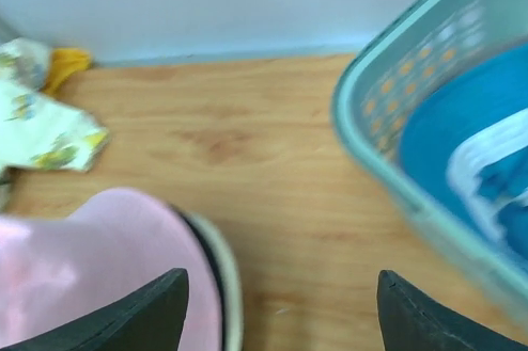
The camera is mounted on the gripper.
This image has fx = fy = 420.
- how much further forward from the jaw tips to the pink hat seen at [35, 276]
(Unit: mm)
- 54 millimetres
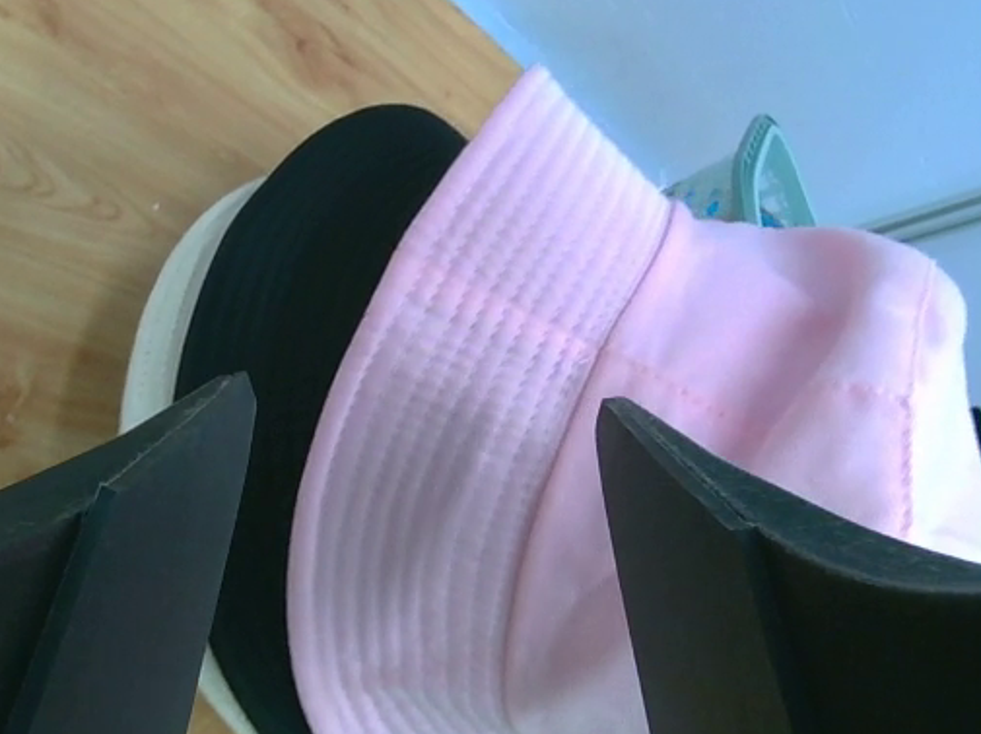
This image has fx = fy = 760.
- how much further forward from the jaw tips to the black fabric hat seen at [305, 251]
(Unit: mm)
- 82 millimetres
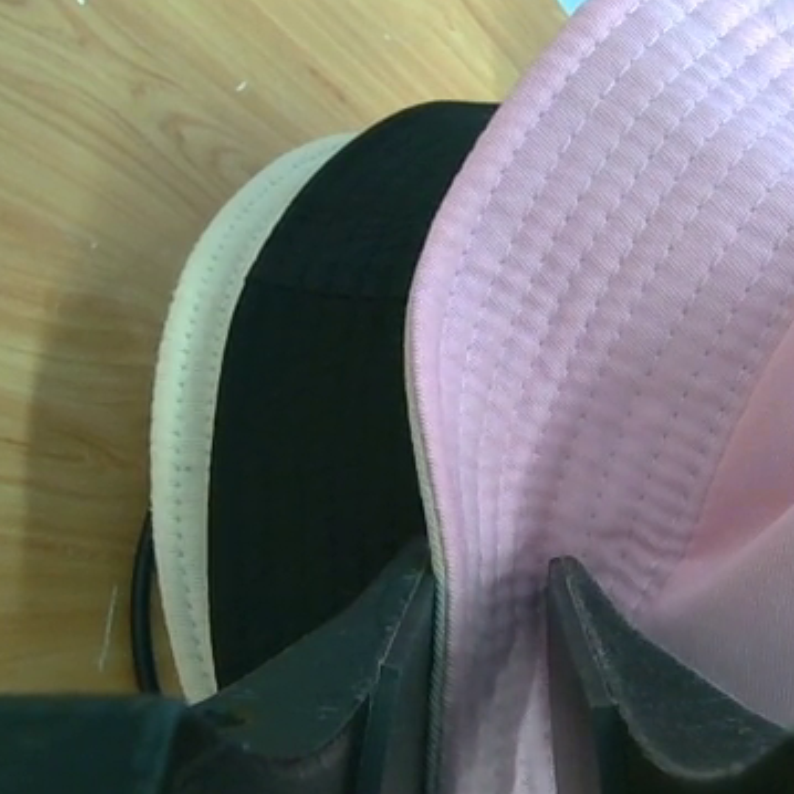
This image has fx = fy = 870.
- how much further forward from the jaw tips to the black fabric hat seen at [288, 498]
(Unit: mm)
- 19 millimetres
